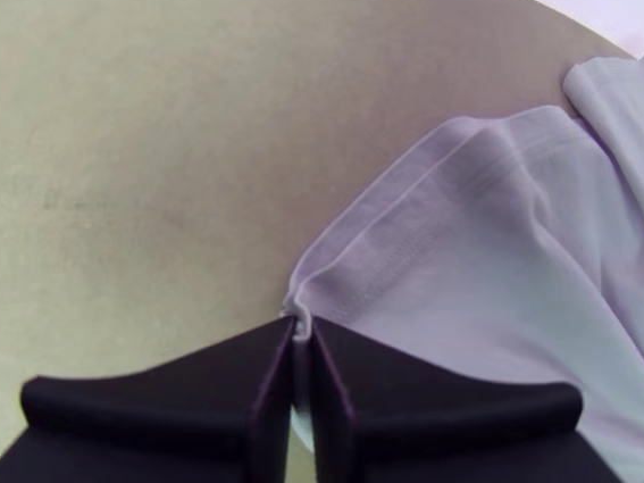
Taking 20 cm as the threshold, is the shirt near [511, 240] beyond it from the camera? no
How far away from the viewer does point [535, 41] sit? 17.4 cm
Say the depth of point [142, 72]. 11.8 cm
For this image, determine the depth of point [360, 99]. 13.8 cm
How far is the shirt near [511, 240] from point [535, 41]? 12.6 cm
